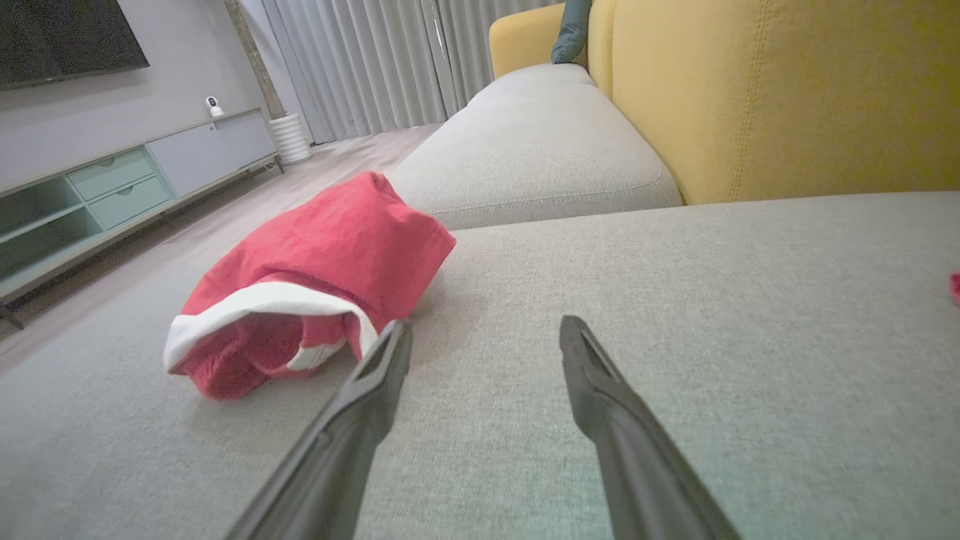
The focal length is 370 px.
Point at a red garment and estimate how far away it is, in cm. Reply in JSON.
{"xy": [328, 272], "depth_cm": 21.5}
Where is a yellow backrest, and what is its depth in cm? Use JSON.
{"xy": [788, 96], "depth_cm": 38.1}
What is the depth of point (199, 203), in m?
2.620
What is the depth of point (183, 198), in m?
2.137
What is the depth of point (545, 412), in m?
0.180
